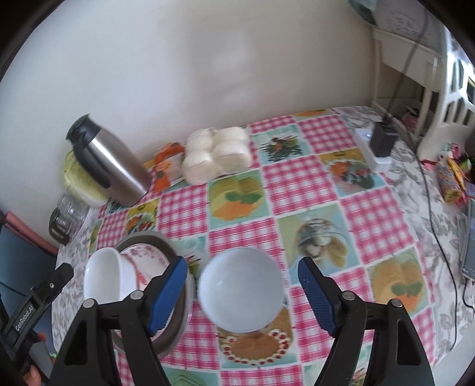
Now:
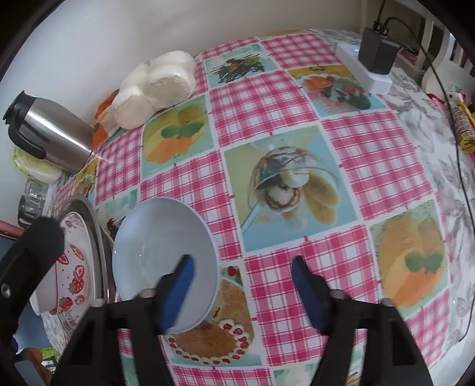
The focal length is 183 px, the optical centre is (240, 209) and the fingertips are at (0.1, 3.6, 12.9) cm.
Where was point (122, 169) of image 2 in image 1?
[189, 217]
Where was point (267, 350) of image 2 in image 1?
[301, 350]
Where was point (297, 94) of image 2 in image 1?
[325, 179]
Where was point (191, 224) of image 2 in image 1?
[265, 265]
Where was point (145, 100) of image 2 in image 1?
[213, 166]
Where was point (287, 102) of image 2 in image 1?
[318, 185]
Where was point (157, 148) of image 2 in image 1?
[223, 207]
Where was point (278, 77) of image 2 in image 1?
[312, 162]
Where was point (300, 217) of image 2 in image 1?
[324, 263]
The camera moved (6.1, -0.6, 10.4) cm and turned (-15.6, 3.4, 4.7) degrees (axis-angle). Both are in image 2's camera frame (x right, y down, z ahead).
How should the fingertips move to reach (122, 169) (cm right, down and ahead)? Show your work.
Same point in image 1: (189, 217)
Lens distortion: too large to triangulate
Depth ≈ 24.4 cm
Right of the camera ≈ -19.0 cm
Down from the camera ≈ -6.4 cm
From the fingertips = (right, down, depth) − fingertips = (-19.0, -6.4, 24.4) − (0.1, 3.6, 12.9) = (-19.1, -10.0, 11.5) cm
Would closing now pinch that exact spot? no
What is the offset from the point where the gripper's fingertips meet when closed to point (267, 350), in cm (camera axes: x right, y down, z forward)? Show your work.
Same point in image 1: (301, 350)
Lens distortion: too large to triangulate
Depth ≈ 13.9 cm
Right of the camera ≈ 2.6 cm
Down from the camera ≈ 14.0 cm
From the fingertips = (right, down, depth) − fingertips = (2.6, 14.0, 13.9) − (0.1, 3.6, 12.9) = (2.5, 10.4, 1.0) cm
Would closing now pinch that exact spot? no
